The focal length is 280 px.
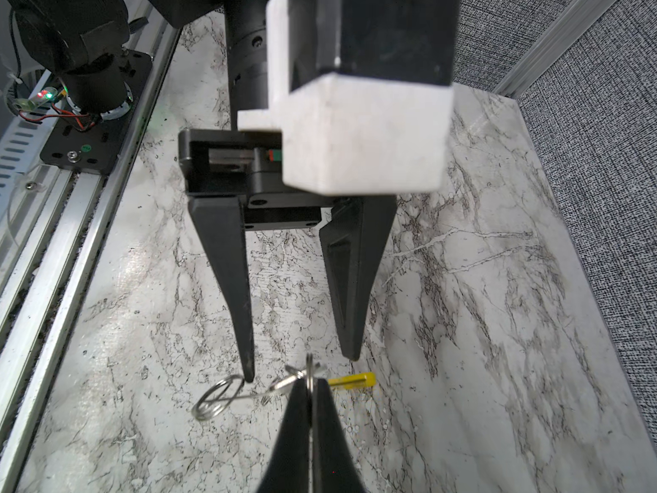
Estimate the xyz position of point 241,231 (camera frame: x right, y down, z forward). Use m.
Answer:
(-0.036, -0.006, 0.115)

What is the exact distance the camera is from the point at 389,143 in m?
0.057

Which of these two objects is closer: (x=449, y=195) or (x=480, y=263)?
(x=480, y=263)

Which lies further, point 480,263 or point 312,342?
point 480,263

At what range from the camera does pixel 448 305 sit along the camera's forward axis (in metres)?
0.397

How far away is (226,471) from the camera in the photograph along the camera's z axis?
259 millimetres

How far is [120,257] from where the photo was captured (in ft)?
0.964

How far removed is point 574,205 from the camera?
559mm

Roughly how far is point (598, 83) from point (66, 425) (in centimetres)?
89.5

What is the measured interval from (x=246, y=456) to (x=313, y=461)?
9.89 inches

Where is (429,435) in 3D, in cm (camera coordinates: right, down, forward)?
(10.9, 19.3, 32.7)

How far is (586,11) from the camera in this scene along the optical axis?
552 millimetres

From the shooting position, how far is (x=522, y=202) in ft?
1.729

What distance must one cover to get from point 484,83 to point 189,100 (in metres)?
0.684

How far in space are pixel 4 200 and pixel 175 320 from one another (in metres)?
0.216

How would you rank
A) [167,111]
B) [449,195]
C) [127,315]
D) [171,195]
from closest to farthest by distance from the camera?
[127,315], [171,195], [167,111], [449,195]

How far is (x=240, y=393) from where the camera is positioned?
284 millimetres

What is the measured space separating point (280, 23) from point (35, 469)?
1.142ft

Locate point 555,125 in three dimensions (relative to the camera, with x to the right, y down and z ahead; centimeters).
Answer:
(47.1, -23.8, 60.9)

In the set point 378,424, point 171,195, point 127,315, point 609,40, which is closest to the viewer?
point 127,315

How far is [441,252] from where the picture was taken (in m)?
0.428

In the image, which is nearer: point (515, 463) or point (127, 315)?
point (127, 315)

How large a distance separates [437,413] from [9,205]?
0.509m
